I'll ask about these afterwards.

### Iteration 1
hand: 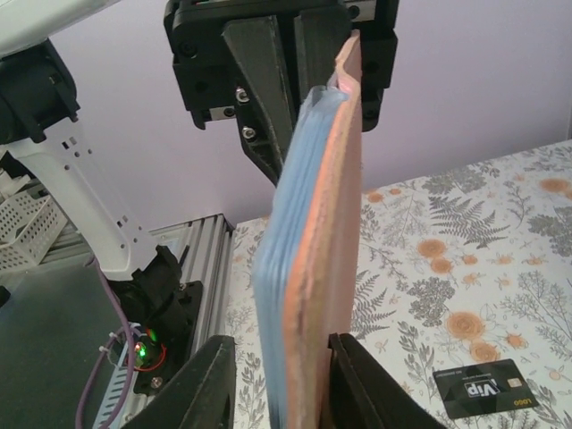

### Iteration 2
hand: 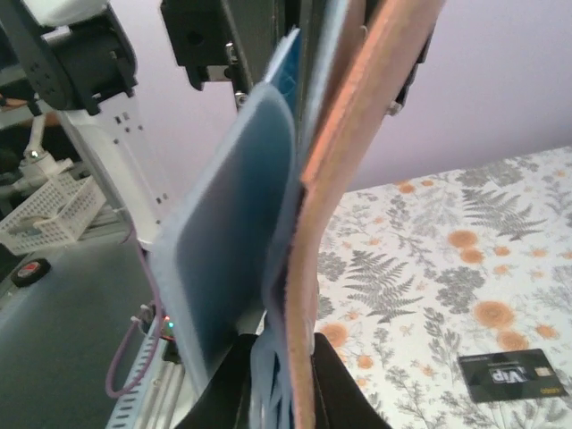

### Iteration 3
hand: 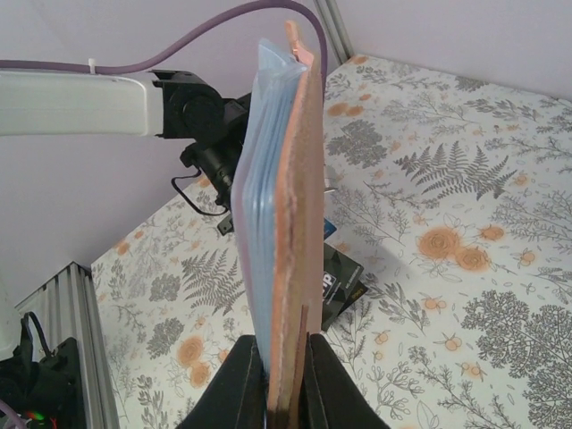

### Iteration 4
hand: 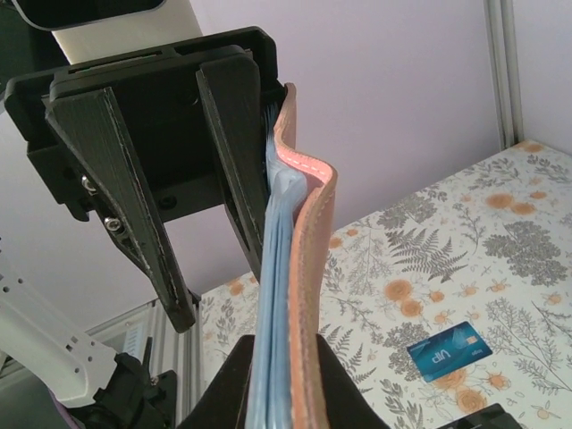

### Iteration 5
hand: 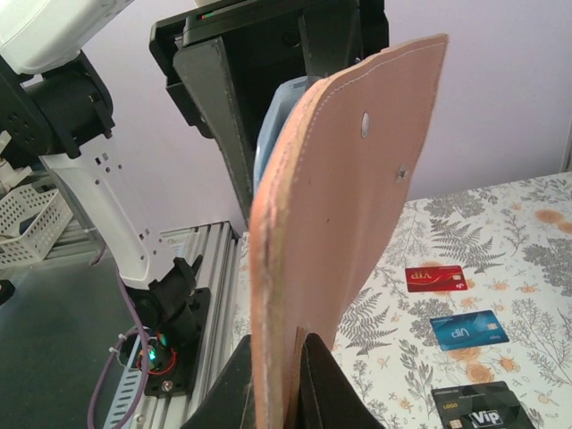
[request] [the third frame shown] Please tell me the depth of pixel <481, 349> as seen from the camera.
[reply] Somewhere near 13.9 in.
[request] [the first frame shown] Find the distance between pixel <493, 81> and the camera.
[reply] 27.2 in from the camera.
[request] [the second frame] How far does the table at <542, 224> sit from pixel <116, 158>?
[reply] My estimate is 22.6 in.
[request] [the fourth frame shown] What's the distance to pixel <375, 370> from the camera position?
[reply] The depth is 19.2 in.
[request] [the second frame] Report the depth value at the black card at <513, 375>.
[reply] Its depth is about 15.4 in.
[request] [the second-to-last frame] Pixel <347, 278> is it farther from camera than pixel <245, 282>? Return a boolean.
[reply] false
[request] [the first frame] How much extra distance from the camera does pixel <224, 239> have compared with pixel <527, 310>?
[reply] It's 12.8 in farther away.
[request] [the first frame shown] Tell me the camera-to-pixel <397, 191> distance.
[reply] Its depth is about 28.7 in.
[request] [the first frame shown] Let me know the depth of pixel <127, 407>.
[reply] Estimated at 19.4 in.
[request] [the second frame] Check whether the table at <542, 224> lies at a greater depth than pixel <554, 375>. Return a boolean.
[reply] true
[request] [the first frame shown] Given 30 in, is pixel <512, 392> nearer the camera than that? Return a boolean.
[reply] true
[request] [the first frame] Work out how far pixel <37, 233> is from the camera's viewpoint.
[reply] Roughly 35.3 in.
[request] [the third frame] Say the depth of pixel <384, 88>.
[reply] About 27.3 in.
